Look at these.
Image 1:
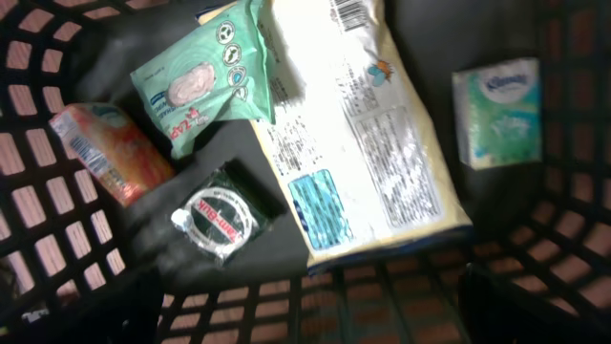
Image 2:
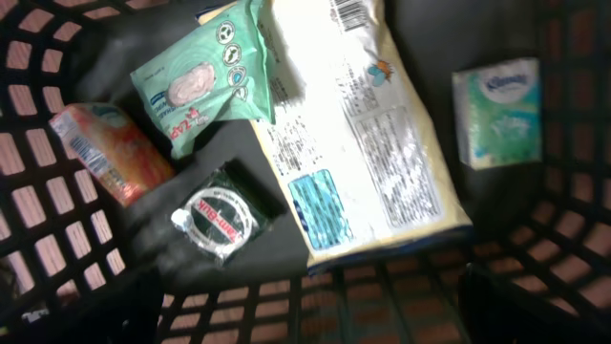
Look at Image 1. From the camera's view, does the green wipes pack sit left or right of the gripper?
left

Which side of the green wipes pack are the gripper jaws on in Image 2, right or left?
right

